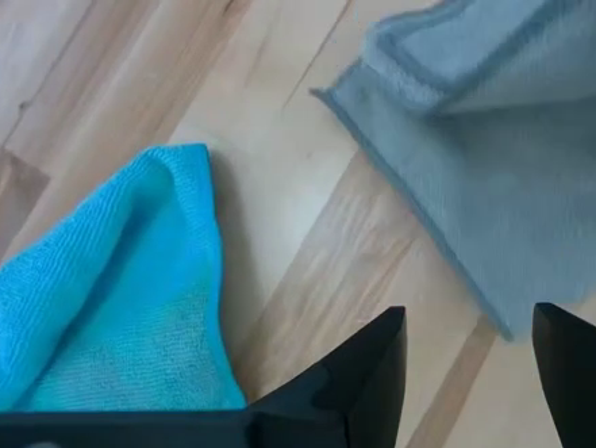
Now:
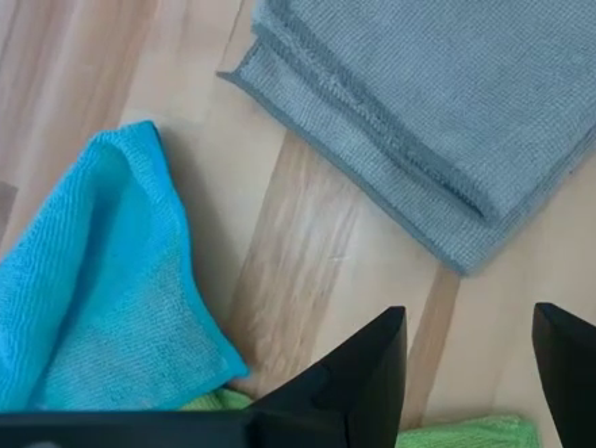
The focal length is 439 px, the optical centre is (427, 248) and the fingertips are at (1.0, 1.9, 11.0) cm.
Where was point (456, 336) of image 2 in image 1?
[474, 400]
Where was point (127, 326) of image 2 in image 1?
[138, 351]
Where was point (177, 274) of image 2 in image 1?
[202, 308]
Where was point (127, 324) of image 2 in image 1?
[138, 348]
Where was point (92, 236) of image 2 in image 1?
[118, 249]
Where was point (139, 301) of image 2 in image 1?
[156, 327]
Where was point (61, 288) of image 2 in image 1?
[76, 297]
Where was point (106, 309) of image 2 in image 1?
[117, 327]
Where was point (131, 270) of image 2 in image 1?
[153, 292]
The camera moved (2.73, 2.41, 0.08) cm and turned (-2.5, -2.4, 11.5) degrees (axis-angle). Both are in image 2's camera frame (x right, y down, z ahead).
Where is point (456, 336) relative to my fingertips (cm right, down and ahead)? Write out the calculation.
Same point in image 1: (474, 400)
Lens distortion: small
Without the rotation = (474, 400) rotated by (2.5, 2.4, -11.5) degrees = (519, 366)
Shift in x = 519 - 456 = 63 px
Pixels from centre = 519 - 427 = 92 px
Depth = (focal length · move right - pixels from centre · move ahead) / shift = (439 · 2.73 - 92 · 0.08) / 63 = (1198.47 - 7.36) / 63 = 1191.11 / 63 = 18.9 cm
Right of the camera = (x - centre x) · depth / focal length = (456 - 427) · 18.9 / 439 = 1.2 cm
Down from the camera = (y - centre y) · depth / focal length = (336 - 248) · 18.9 / 439 = 3.8 cm
From the fingertips = (right, down, depth) - fingertips = (1.2, 3.8, 18.9) - (1.0, 1.9, 11.0) = (0.2, 1.9, 7.9) cm
Between the fingers? no
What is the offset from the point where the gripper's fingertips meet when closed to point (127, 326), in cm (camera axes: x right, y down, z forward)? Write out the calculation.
Same point in image 1: (138, 351)
Lens distortion: small
Without the rotation = (138, 351) rotated by (2.5, 2.4, -11.5) degrees = (190, 380)
Shift in x = 190 - 127 = 63 px
Pixels from centre = 190 - 427 = -237 px
Depth = (focal length · move right - pixels from centre · move ahead) / shift = (439 · 2.73 - (-237) · 0.08) / 63 = (1198.47 - (-18.96)) / 63 = 1217.43 / 63 = 19.3 cm
Right of the camera ≈ -13.3 cm
Down from the camera ≈ 3.5 cm
From the fingertips = (right, down, depth) - fingertips = (-13.3, 3.5, 19.3) - (1.0, 1.9, 11.0) = (-14.3, 1.6, 8.3) cm
Between the fingers? no
